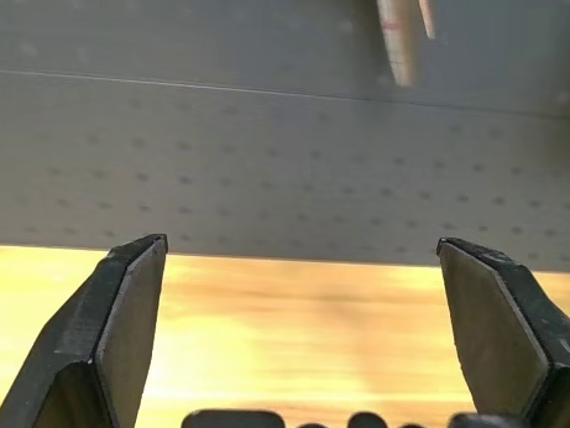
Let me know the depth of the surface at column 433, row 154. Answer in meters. I'd say 0.277 meters.
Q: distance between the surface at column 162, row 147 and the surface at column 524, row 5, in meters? I get 0.186 meters.
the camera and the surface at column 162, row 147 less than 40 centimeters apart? Yes
